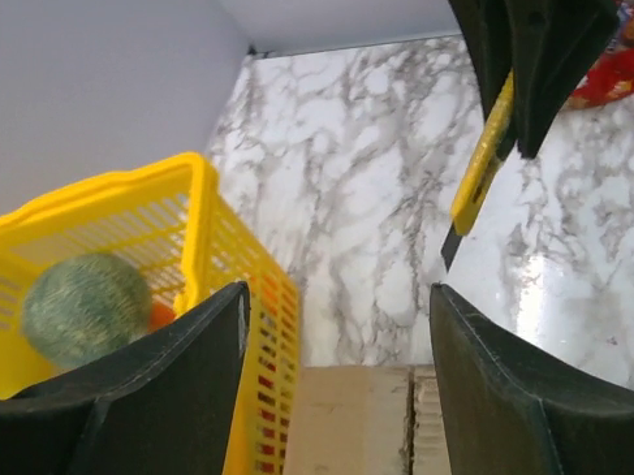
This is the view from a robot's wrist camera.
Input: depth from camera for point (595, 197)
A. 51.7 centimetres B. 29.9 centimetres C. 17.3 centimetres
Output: A.
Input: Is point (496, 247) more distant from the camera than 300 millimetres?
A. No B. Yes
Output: B.
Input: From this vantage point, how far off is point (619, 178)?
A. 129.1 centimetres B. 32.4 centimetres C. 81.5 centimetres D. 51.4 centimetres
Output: D.
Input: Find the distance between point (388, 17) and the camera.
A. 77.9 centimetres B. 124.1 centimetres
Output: A.
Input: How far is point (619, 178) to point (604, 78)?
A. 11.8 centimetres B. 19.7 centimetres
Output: A.
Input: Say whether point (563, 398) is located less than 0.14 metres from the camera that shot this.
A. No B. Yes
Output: B.
